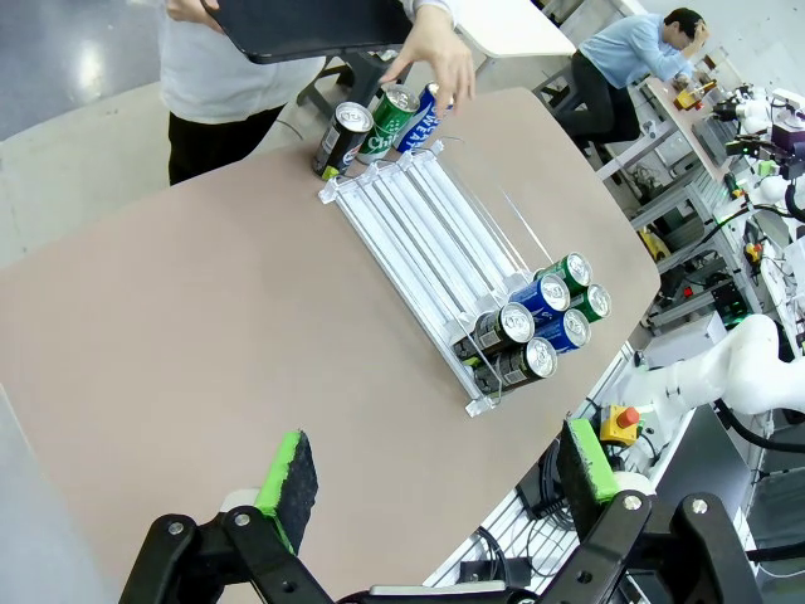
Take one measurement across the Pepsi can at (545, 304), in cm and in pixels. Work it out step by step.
True span: about 5.4 cm
Opposite edges: (532, 284), (555, 318)
Span in pixels = sqrt((555 - 532)^2 + (318 - 284)^2) = 41 px
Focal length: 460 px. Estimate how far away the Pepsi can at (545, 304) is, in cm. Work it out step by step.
Distance from the camera = focal length * true span / span in pixels = 460 * 5.4 / 41 = 60.6 cm
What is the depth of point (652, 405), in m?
0.898
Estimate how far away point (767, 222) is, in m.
2.099
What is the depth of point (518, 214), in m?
0.806
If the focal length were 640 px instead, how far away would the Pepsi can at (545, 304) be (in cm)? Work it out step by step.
Distance from the camera = focal length * true span / span in pixels = 640 * 5.4 / 41 = 84.3 cm
